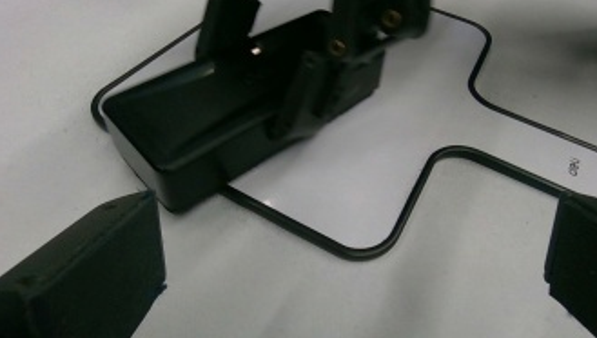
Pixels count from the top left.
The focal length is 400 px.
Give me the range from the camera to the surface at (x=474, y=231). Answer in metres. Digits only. 0.165
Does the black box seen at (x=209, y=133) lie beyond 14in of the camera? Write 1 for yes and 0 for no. 0
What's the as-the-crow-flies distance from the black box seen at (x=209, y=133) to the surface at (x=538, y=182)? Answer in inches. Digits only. 5.9
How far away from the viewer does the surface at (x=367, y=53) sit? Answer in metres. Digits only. 0.144
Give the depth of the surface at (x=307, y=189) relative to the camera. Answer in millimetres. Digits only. 172
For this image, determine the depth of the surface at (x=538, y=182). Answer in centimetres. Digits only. 18.0
